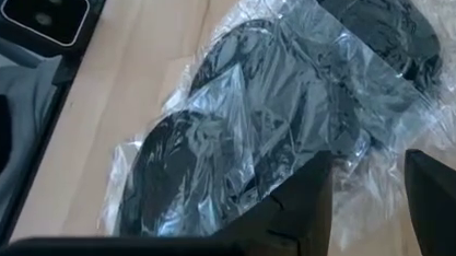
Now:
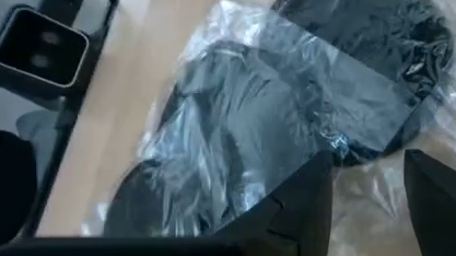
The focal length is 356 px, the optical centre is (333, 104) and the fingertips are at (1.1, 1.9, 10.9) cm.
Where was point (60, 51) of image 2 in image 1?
[62, 12]
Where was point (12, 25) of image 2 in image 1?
out of view
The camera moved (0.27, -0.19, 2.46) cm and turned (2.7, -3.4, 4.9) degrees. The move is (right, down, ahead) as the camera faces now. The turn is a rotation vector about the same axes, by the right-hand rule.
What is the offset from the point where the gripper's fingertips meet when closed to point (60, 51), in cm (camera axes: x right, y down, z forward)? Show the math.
Same point in image 1: (62, 12)
Lens distortion: small
Without the rotation = (62, 12) rotated by (-2.7, 3.4, -4.9) degrees = (91, 54)
Disparity in x = 91 - 60 = 31 px
Pixels from centre = 91 - 333 = -242 px
Depth = (focal length * move right - pixels from centre * move ahead) / disparity = (356 * 0.27 - (-242) * 2.46) / 31 = (96.12 - (-595.32)) / 31 = 691.44 / 31 = 22.3 cm
Right of the camera ~ -17.4 cm
Down from the camera ~ -3.3 cm
Offset = (right, down, depth) - fingertips = (-17.4, -3.3, 22.3) - (1.1, 1.9, 10.9) = (-18.5, -5.2, 11.4) cm
Between the fingers? no
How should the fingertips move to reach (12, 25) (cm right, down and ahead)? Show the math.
Same point in image 1: out of view, so can't triangulate
Depth by eye ~ 21.2 cm
Right of the camera ~ -19.4 cm
Down from the camera ~ -4.8 cm
Offset = (right, down, depth) - fingertips = (-19.4, -4.8, 21.2) - (1.1, 1.9, 10.9) = (-20.5, -6.7, 10.3) cm
Between the fingers? no
